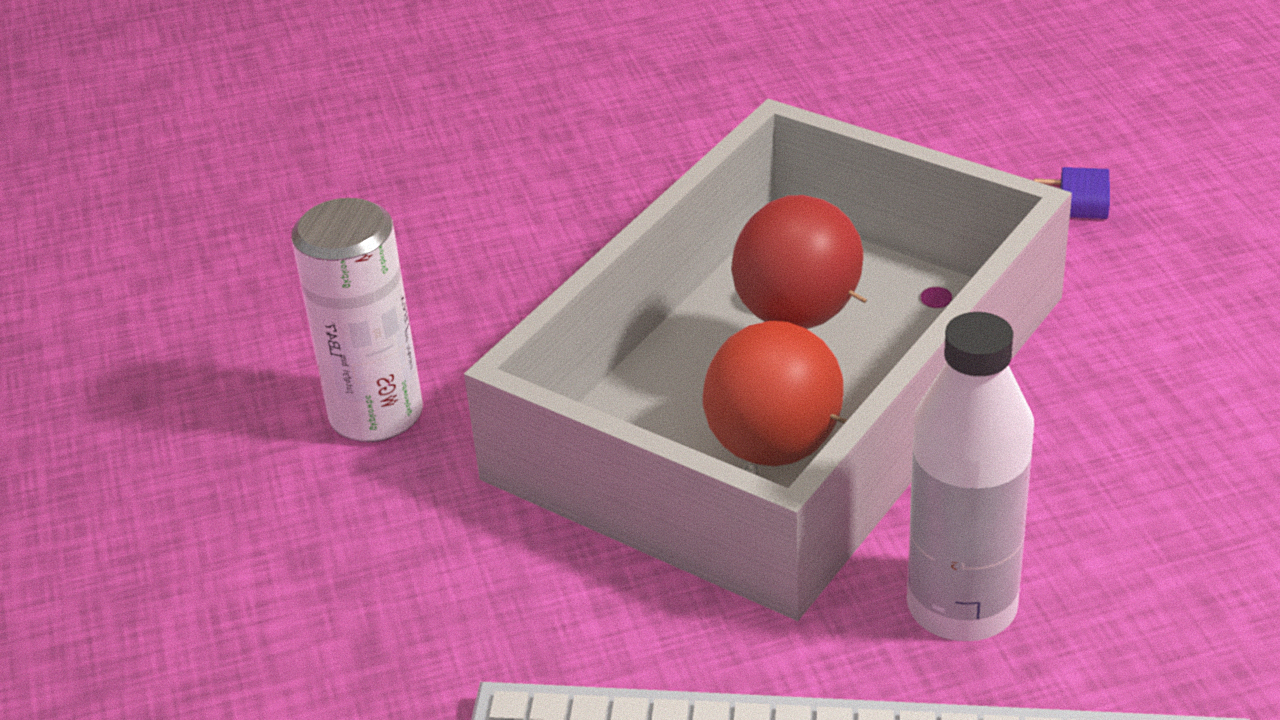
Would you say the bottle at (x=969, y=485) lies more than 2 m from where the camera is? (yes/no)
no

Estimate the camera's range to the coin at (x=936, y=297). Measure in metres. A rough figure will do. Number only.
1.19

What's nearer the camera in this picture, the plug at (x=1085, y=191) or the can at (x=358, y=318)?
can

